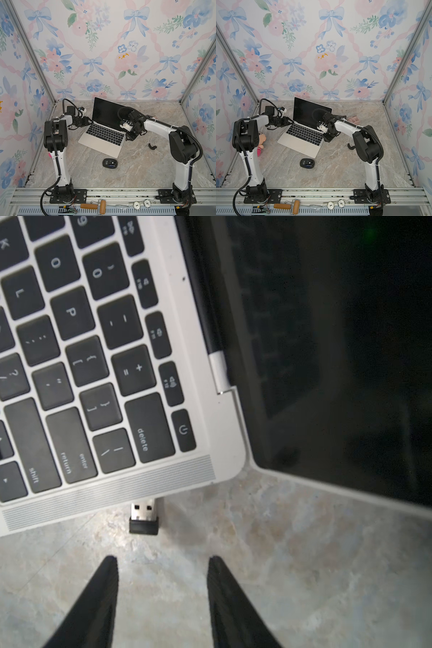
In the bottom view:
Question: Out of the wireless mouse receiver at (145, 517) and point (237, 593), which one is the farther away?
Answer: the wireless mouse receiver at (145, 517)

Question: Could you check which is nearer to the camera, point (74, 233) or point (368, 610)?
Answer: point (74, 233)

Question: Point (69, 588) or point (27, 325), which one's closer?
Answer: point (27, 325)

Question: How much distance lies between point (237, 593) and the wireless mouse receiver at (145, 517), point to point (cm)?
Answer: 5.5 centimeters

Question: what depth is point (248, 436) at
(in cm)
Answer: 11.0 centimeters

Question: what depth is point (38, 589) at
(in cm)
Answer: 11.8 centimeters

